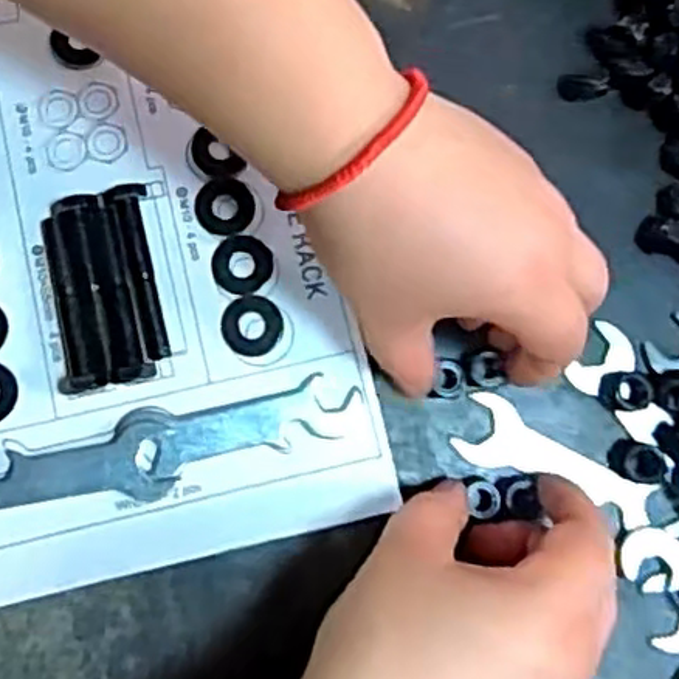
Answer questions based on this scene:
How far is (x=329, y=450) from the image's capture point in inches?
14.89

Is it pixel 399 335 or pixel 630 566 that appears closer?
pixel 399 335

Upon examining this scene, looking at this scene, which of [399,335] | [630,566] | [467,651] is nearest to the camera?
[467,651]

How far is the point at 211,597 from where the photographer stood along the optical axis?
0.371 meters

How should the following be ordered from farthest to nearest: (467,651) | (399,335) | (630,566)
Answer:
(630,566)
(399,335)
(467,651)

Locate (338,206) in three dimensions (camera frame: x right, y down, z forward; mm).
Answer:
(-1, -43, 299)

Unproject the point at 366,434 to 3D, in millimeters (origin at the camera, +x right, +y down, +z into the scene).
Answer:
(9, 36, 381)

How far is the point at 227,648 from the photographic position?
1.216 ft

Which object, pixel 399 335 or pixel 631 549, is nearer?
pixel 399 335

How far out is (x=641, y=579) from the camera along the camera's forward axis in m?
0.397

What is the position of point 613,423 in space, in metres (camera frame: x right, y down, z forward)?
(0.106, 0.031, 0.399)

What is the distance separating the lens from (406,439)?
15.27 inches

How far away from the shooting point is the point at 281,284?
381mm

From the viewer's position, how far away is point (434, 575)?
0.324 metres

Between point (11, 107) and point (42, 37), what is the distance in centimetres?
3.4

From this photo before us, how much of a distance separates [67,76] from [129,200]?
0.211ft

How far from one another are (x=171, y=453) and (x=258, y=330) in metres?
0.058

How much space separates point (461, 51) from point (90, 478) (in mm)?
237

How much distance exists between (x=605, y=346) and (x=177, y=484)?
0.181 m

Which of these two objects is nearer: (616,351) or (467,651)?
(467,651)

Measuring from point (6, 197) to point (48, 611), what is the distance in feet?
0.528

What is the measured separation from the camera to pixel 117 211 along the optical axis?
1.191 feet

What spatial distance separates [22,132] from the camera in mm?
370
